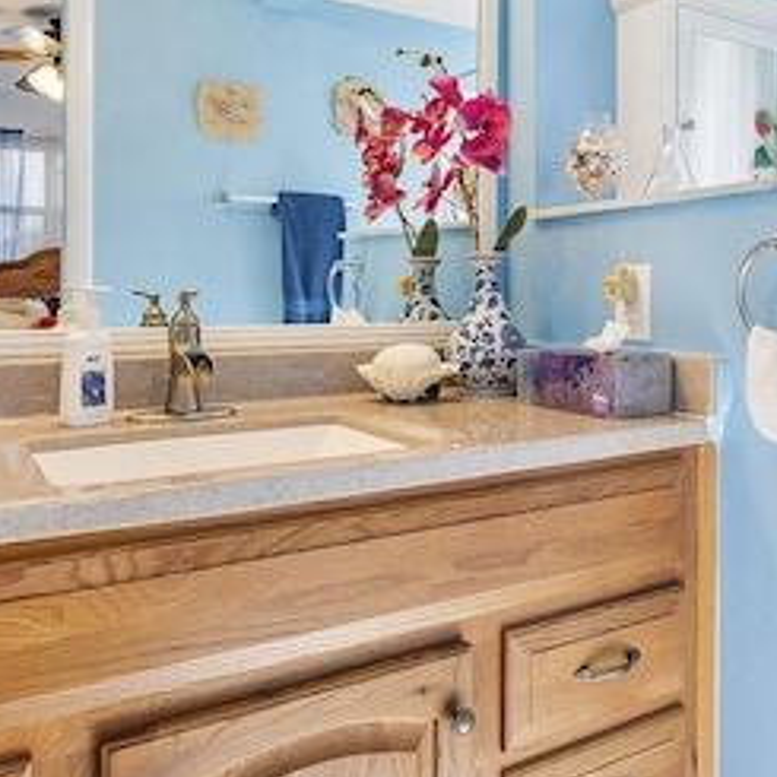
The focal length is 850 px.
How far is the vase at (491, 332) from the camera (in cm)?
155.5
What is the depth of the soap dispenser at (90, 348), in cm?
122.1
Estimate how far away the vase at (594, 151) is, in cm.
161.3
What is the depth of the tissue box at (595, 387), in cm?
129.6
